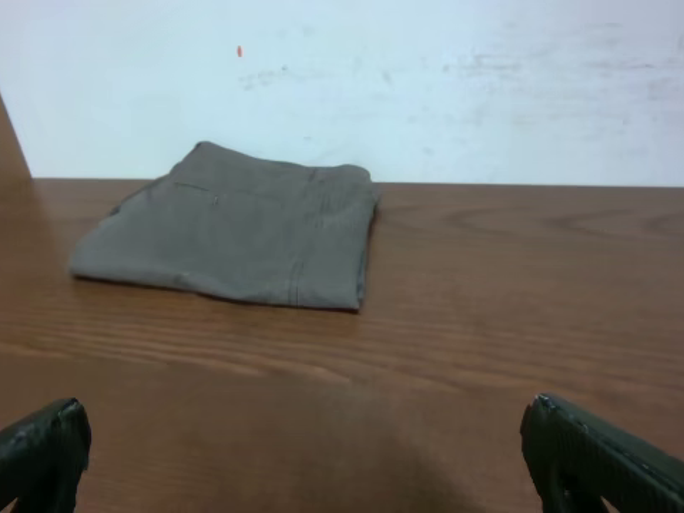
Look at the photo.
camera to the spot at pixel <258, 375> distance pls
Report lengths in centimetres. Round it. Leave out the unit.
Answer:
33
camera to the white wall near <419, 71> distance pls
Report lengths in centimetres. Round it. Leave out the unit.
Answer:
54
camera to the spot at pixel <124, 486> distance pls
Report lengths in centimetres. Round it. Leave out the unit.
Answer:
26
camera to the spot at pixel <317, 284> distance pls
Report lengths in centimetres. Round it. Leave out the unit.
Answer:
39
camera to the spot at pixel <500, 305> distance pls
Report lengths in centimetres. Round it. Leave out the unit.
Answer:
40
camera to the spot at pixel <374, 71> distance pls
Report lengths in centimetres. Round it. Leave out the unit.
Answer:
55
